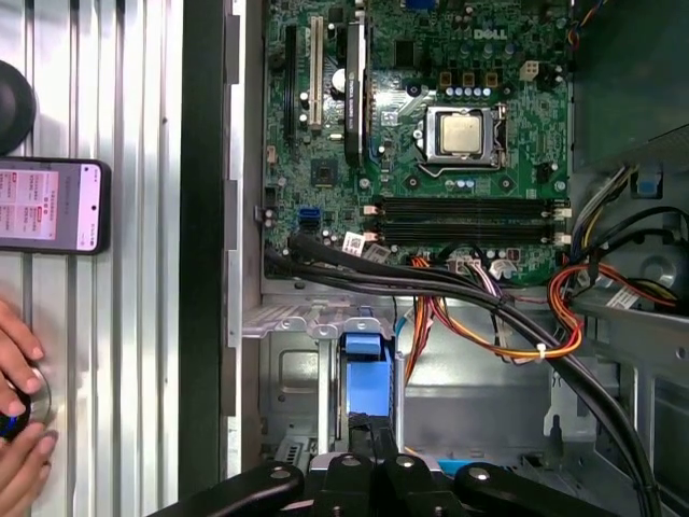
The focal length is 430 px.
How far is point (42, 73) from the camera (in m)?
0.368
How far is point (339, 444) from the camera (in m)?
0.211
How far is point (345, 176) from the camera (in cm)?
34.7
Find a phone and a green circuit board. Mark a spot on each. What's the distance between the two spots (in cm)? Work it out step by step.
Phone: pixel (54, 199), depth ≈ 35.6 cm
Green circuit board: pixel (460, 53), depth ≈ 34.4 cm
Offset across the image ≈ 35.9 cm
Depth offset = 35.6 - 34.4 = 1.2 cm
Distance = √(offset across the image² + depth offset²) = √(35.9² + 1.2²) = 35.9 cm
